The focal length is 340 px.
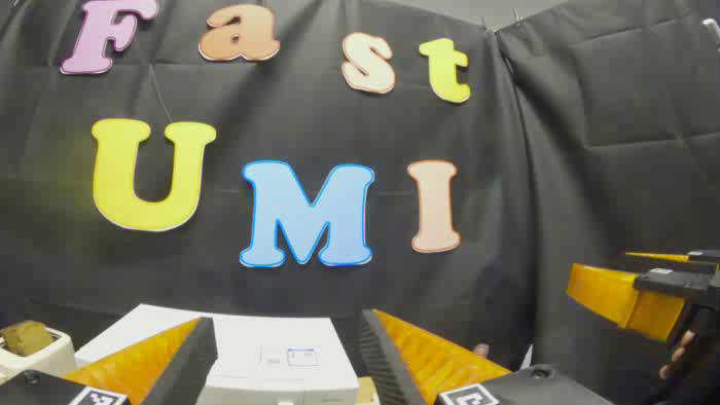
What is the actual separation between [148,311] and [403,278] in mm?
701

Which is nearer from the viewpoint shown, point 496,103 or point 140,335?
point 140,335

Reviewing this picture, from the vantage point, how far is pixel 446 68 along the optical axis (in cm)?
111.0

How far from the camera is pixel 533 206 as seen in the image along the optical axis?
1.02 meters

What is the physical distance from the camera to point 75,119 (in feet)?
2.07

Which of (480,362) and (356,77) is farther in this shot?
(356,77)

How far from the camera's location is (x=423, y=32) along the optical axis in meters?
1.12

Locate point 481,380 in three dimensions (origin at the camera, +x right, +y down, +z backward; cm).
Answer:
(4.7, 7.2, -9.5)

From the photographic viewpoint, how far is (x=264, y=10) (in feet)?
2.87

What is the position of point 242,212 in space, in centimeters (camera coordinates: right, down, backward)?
(-30.4, 3.3, -81.5)

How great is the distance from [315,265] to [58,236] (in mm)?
720

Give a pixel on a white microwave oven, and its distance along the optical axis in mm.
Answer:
(272, 391), 403 mm

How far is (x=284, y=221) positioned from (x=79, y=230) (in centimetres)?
56.5

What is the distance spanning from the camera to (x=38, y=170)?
0.57 meters

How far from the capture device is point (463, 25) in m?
1.19

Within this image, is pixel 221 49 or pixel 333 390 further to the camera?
pixel 221 49

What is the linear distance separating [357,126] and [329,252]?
0.42 meters

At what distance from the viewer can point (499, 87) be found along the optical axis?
1.15 metres
